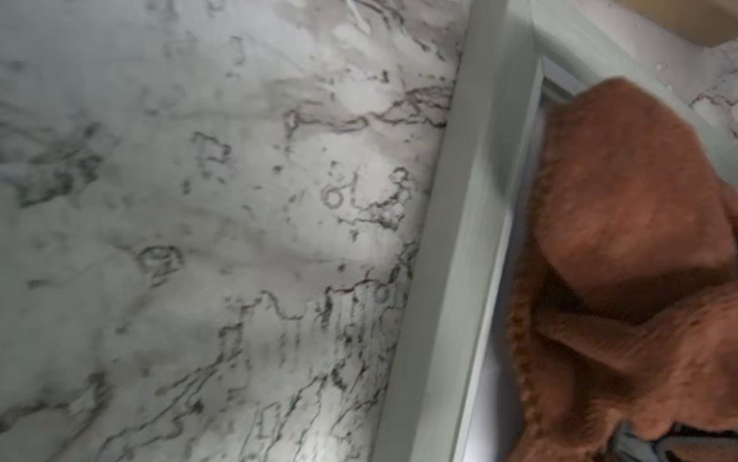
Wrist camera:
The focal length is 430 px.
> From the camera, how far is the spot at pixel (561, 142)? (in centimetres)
10.0 centimetres.
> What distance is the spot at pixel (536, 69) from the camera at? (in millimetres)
130 millimetres.
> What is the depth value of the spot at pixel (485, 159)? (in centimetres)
12.4 centimetres.
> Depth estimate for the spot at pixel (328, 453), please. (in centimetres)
12.6 centimetres.
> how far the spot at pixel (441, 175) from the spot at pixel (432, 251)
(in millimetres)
23 millimetres.
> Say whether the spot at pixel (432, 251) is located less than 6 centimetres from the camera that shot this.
No.
